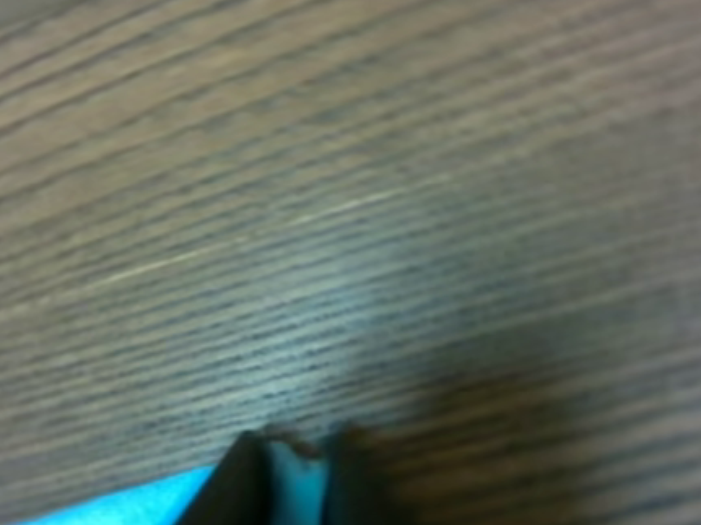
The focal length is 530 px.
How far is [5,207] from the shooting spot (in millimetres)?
120

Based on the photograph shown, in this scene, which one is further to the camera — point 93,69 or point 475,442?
point 93,69

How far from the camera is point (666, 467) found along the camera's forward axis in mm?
96

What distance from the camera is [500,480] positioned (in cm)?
9.7

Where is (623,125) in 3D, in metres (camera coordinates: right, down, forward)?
(0.055, -0.028, 0.114)

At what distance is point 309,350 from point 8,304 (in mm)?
71

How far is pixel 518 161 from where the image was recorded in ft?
0.373

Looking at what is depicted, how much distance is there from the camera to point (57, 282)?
11.4 cm

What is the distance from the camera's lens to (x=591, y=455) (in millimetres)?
97

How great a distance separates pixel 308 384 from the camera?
104mm

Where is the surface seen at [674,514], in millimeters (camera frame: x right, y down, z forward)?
(54, 42, 94)

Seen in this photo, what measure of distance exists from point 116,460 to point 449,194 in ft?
0.287

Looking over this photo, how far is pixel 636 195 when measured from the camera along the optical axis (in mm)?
110

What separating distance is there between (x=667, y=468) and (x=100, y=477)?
0.344 ft

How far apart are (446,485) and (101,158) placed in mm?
104

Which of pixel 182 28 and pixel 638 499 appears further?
pixel 182 28

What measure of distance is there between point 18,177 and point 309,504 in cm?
10.3

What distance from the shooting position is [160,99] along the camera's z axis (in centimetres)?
12.5

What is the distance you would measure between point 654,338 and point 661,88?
53 millimetres

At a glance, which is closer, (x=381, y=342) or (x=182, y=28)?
(x=381, y=342)

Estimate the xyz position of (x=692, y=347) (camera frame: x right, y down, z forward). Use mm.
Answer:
(61, 15, 101)
